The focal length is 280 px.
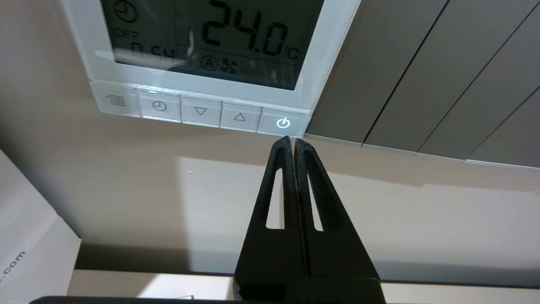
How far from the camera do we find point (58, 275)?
0.206 metres

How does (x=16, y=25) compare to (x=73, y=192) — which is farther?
(x=73, y=192)

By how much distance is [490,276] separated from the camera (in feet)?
1.176

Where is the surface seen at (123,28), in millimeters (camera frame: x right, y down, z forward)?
(-48, -42, 89)

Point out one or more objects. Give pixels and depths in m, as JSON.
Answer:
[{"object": "power button", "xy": [282, 123], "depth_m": 0.121}]

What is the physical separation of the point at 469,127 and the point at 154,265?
1.021 ft

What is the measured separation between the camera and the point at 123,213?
21.3 cm

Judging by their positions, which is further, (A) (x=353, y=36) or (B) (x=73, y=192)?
(B) (x=73, y=192)

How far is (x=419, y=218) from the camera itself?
0.231 metres

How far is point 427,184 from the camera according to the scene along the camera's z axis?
0.192 metres

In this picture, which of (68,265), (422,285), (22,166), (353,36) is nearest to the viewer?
(353,36)

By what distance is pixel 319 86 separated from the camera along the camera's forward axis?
4.21 inches

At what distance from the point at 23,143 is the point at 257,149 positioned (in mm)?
130

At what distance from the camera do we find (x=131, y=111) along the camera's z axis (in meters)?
0.113

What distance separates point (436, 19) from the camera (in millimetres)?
93

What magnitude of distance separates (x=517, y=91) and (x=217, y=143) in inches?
5.57

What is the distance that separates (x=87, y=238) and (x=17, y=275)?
0.071 metres

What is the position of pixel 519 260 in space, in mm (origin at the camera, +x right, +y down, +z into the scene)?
(287, 121, 313)
